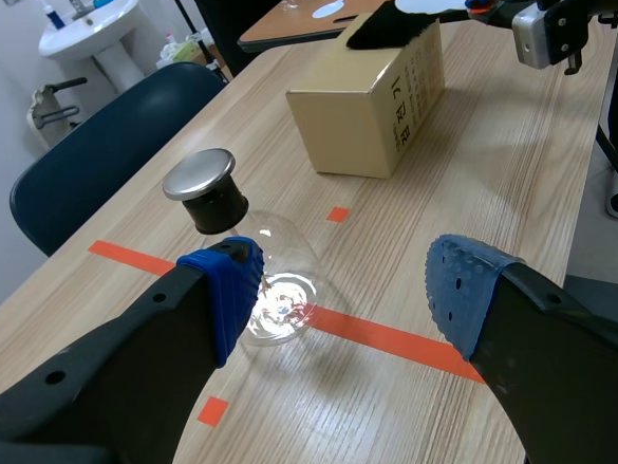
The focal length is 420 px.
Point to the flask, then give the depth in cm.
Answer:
[278, 293], 35.6 cm

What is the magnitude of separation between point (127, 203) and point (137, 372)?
561 mm

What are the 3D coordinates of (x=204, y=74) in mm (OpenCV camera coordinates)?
(-194, -292, 772)

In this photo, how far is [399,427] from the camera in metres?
0.261

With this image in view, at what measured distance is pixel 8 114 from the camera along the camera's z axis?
6.804ft

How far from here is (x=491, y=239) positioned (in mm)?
337

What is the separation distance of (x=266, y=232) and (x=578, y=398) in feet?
0.771

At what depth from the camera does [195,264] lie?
0.361ft

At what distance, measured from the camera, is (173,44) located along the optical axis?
7.650ft

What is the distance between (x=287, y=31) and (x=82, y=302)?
674 millimetres

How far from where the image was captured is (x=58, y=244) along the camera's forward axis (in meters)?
0.590

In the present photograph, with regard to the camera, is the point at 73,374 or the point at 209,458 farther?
the point at 209,458

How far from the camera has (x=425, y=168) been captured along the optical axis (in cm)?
42.4

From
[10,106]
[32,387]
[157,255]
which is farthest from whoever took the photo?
[10,106]

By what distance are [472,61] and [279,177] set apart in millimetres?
292

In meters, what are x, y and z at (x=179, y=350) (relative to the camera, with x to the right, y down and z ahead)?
(-0.030, 0.028, 0.097)

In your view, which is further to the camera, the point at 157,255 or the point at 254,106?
the point at 254,106

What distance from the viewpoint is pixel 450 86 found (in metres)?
0.513
